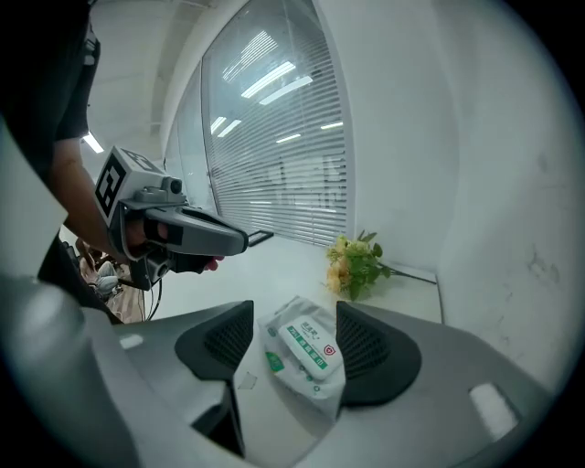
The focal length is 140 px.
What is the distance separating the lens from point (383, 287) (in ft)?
1.047

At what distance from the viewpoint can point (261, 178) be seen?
69.4 centimetres

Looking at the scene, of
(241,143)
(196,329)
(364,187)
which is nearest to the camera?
(196,329)

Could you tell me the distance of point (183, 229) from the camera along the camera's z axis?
0.103 meters

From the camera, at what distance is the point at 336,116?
0.373 metres

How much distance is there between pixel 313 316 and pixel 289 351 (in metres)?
0.077

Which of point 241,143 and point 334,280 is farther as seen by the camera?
point 241,143

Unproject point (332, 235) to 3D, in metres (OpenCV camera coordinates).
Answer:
(0.155, 0.008, 0.552)

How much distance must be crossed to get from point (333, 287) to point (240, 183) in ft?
2.687

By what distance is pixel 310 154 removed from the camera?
1.599 feet

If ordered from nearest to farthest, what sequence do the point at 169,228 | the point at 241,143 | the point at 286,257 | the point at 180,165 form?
the point at 169,228
the point at 286,257
the point at 241,143
the point at 180,165

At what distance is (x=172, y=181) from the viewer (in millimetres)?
129

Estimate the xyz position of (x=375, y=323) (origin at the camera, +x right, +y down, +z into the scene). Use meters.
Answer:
(0.040, 0.044, 0.056)

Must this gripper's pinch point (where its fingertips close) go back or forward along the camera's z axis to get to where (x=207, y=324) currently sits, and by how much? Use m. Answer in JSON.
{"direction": "back", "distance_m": 0.053}

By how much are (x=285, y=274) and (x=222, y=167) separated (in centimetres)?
93.1

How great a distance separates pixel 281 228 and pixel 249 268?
1.010ft

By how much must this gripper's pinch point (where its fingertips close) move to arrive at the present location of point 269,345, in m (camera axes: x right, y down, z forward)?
(-0.033, 0.126, 0.076)

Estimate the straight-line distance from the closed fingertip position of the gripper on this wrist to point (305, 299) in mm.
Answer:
185

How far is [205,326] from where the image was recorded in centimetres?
5.1

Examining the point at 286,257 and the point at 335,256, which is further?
the point at 286,257

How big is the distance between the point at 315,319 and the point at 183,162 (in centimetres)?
236.7

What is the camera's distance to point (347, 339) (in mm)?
73

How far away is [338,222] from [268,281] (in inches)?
13.19

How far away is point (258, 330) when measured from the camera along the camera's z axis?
0.247 m

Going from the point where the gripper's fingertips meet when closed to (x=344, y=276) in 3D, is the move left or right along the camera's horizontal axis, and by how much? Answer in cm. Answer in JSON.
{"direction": "right", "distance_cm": 12.9}

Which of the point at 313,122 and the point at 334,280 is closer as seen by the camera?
the point at 334,280

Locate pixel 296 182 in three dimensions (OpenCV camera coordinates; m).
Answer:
(0.011, -0.220, 0.574)
